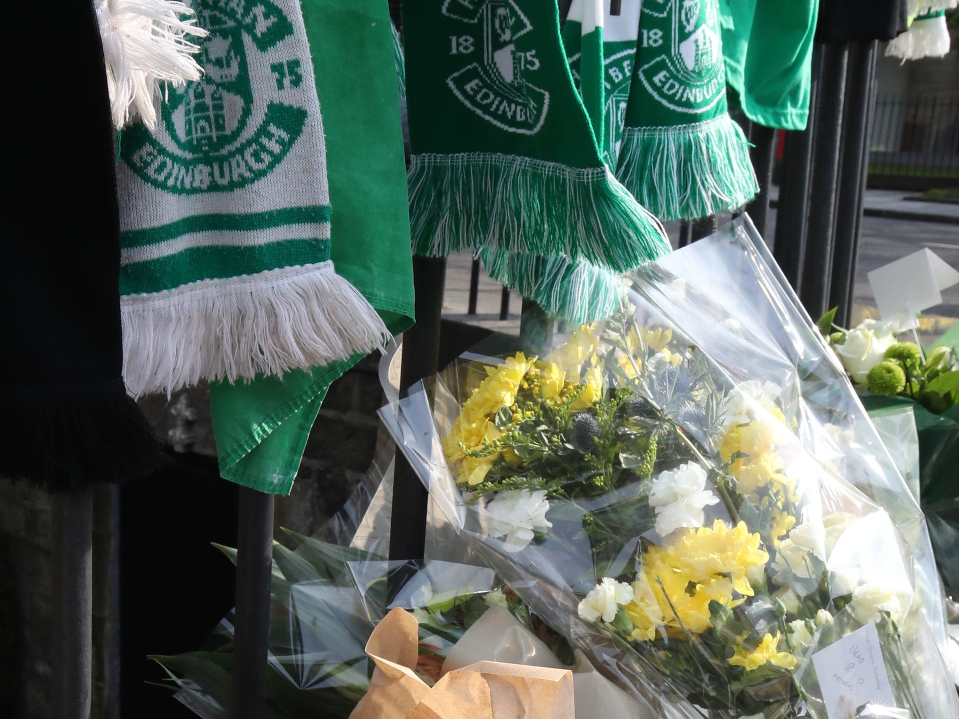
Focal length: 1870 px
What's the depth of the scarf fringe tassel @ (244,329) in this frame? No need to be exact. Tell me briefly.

Maybe 1.2m.

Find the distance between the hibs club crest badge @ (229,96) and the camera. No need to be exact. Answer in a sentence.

Its depth is about 1.2m.

